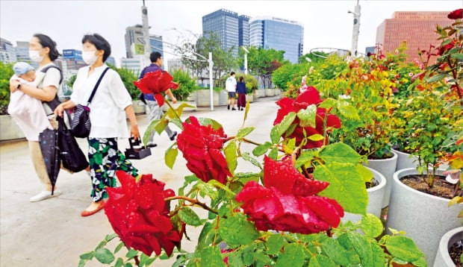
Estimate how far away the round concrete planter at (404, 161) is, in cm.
247.1
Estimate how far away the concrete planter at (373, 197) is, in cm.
164.4
